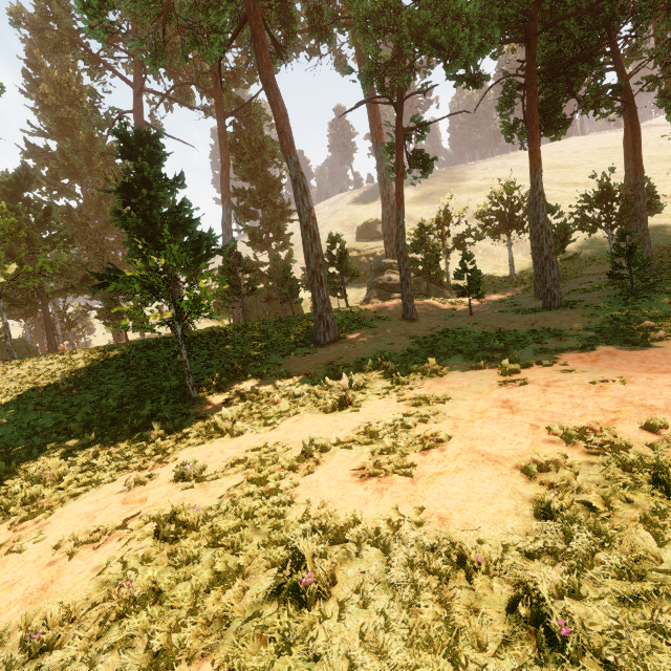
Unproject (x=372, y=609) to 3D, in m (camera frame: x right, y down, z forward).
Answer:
(0.32, 2.34, 2.87)

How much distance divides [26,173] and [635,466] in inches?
1665

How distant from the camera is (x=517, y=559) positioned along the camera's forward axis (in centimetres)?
297

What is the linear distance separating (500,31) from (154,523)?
24.1 m

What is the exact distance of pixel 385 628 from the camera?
2.64 meters

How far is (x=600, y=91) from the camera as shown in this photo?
67.5 feet

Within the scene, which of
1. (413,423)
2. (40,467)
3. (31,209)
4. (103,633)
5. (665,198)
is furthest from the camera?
(665,198)

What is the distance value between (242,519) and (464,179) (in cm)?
8181

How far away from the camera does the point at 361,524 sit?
402 centimetres

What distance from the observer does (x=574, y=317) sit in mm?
16797

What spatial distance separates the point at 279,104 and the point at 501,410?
15.7 m

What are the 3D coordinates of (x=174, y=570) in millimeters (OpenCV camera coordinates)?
(-1856, 2714, 3869)

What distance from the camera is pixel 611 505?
3.46 meters

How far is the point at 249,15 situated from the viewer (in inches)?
587

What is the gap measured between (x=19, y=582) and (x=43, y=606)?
96 centimetres

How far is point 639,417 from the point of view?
522cm

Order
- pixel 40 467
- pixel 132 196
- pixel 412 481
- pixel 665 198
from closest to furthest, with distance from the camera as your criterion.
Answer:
1. pixel 412 481
2. pixel 40 467
3. pixel 132 196
4. pixel 665 198

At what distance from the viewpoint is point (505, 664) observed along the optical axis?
226cm

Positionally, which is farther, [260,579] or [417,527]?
[417,527]

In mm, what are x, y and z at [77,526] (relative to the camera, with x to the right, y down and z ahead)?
(-4219, 3123, 5477)

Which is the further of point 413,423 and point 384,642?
point 413,423

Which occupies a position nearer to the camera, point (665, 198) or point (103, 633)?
point (103, 633)

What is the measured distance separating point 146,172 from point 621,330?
71.2 feet
